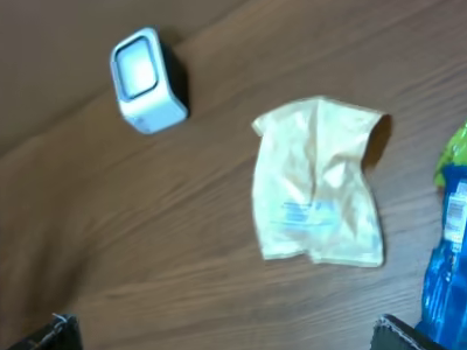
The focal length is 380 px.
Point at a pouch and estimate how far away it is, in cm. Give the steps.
Position in the image: (318, 182)
Edge pixels: (317, 263), (320, 97)
Size in pixels = √((320 - 317)² + (263 - 97)²) = 166 px
Actual size ≈ 17.9 cm
Depth = focal length · actual size / size in pixels = 380 · 17.9 / 166 = 41.0 cm
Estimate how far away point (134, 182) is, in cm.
59.7
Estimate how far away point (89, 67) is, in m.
0.665
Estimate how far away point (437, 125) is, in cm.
38.2
